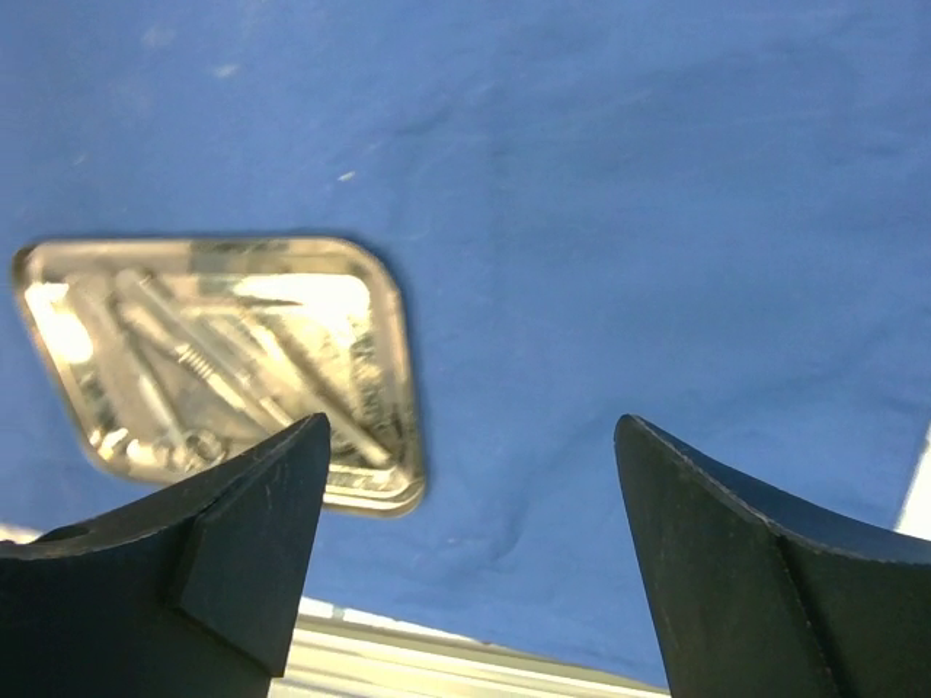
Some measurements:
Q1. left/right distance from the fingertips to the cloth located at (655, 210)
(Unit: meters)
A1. right by 0.072

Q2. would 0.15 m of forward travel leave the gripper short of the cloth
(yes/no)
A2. No.

